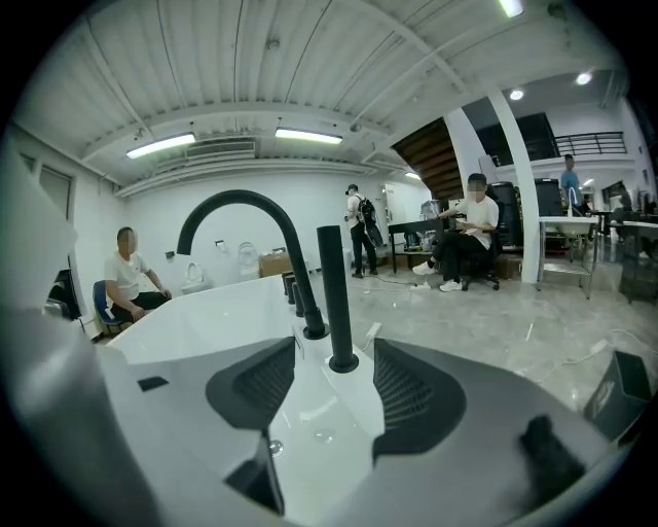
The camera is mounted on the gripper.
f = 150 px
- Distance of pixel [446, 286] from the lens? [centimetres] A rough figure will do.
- 162 centimetres
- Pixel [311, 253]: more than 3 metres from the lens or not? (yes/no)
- yes
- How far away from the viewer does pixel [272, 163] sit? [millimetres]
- 2837 millimetres
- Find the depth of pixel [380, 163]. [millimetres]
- 3682 millimetres
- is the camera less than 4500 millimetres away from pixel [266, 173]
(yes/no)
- yes
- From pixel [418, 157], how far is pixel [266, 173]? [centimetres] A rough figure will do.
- 365 centimetres
